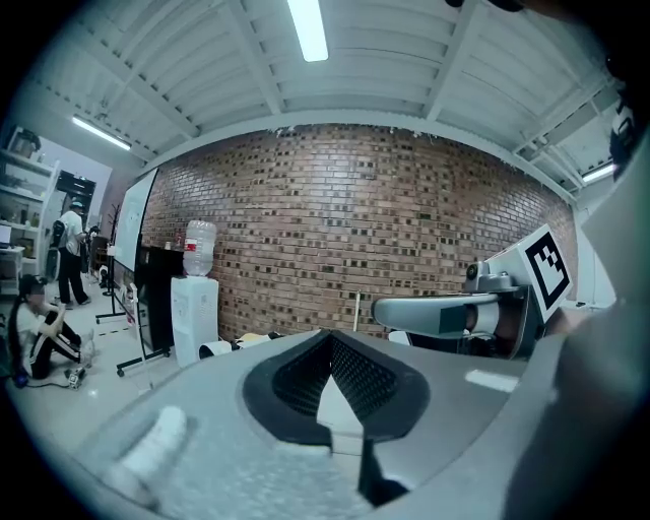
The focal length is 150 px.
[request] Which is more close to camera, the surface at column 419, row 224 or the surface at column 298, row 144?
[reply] The surface at column 419, row 224.
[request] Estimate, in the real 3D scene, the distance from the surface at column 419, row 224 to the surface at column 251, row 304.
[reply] 1.54 m.
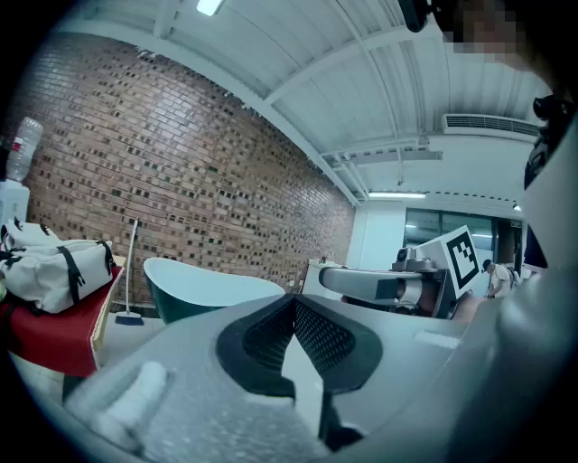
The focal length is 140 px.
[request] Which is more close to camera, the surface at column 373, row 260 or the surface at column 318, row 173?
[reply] The surface at column 318, row 173.
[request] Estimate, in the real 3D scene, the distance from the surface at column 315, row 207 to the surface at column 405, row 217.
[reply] 2.50 m.
